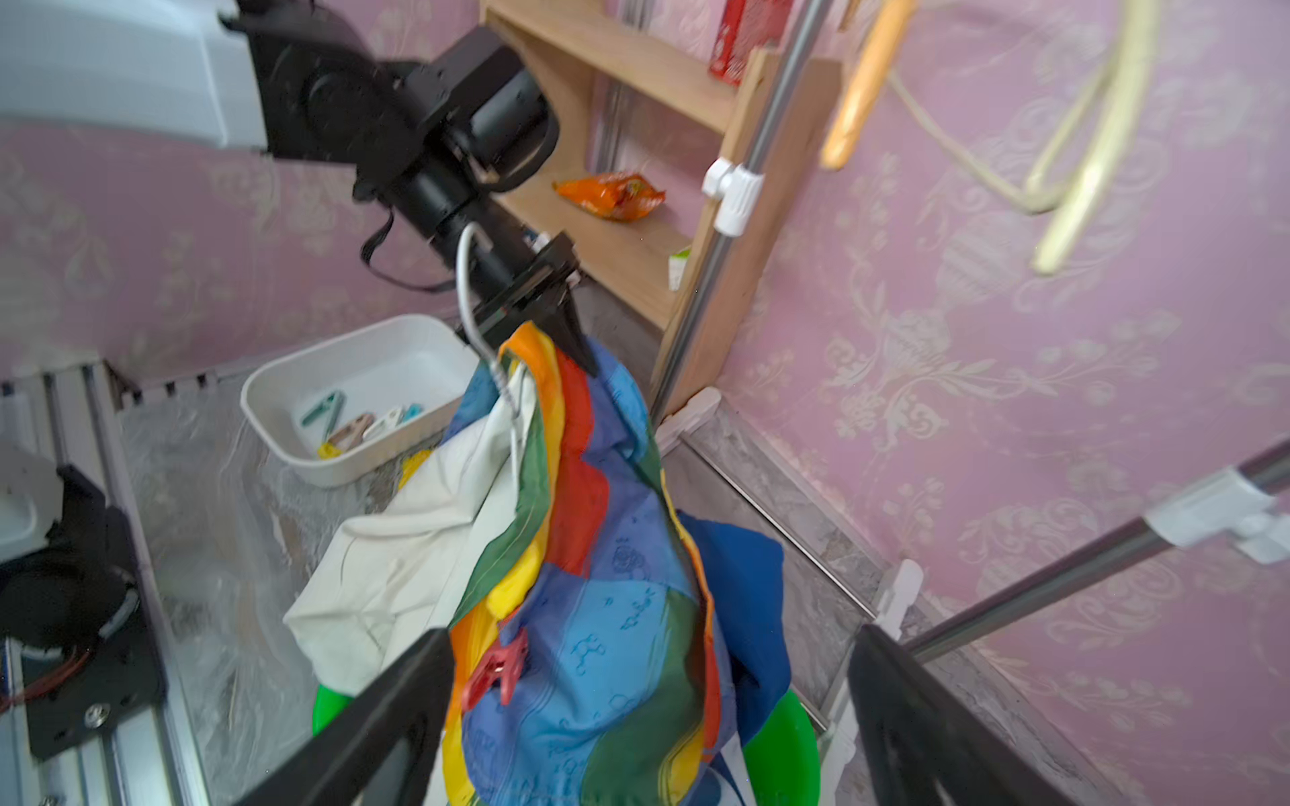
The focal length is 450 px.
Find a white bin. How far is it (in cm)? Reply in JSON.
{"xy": [400, 362], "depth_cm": 66.6}
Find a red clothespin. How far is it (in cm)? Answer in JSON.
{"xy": [504, 659], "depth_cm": 24.6}
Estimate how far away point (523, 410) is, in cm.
26.4
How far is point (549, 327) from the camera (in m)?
0.34
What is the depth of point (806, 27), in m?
0.32
